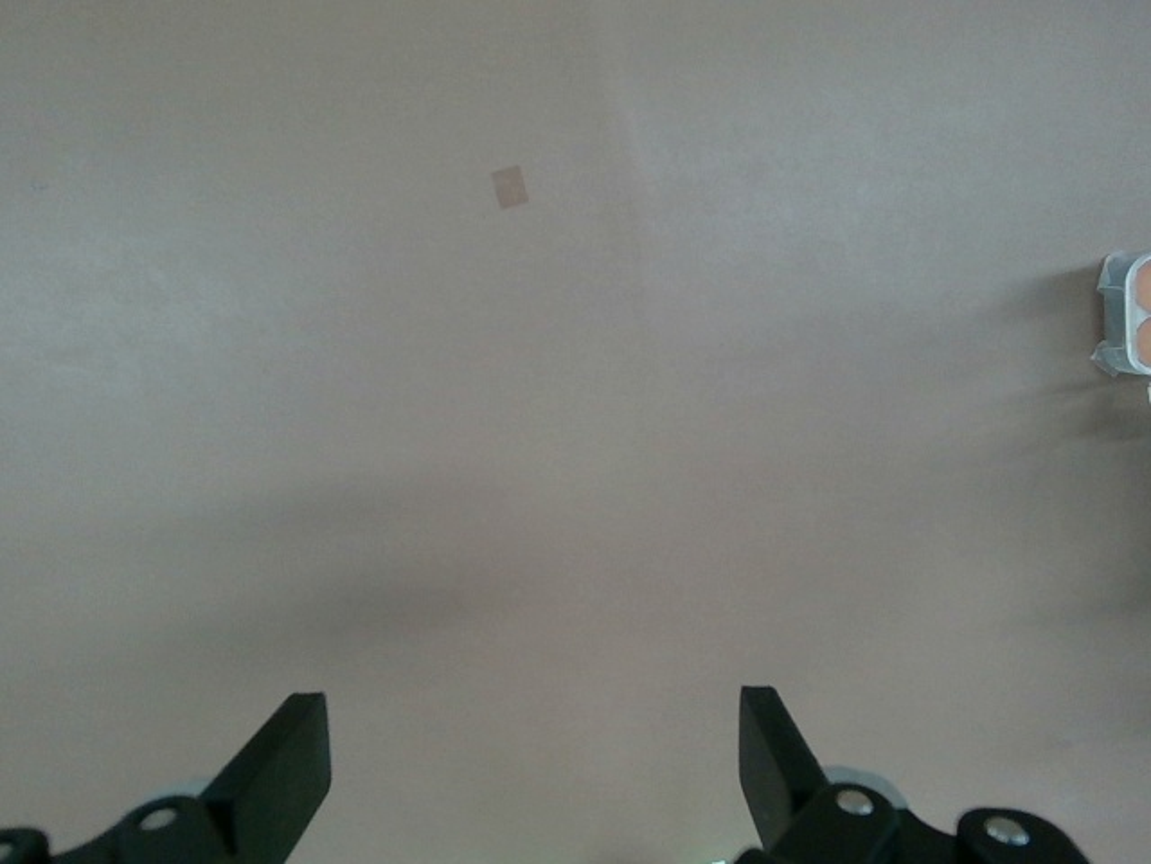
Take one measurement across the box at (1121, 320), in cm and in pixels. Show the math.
Actual span ≈ 9.7 cm
Edges: (1121, 252), (1121, 371)
Span in the image = 371 - 252 = 119 px
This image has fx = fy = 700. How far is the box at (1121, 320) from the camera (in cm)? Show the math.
Depth = focal length * actual span / span in the image = 700 * 9.7 / 119 = 57.1 cm
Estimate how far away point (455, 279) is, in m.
0.571
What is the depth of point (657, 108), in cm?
55.3
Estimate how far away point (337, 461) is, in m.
0.592
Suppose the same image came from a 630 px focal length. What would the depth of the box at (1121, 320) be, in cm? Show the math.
Depth = focal length * actual span / span in the image = 630 * 9.7 / 119 = 51.4 cm
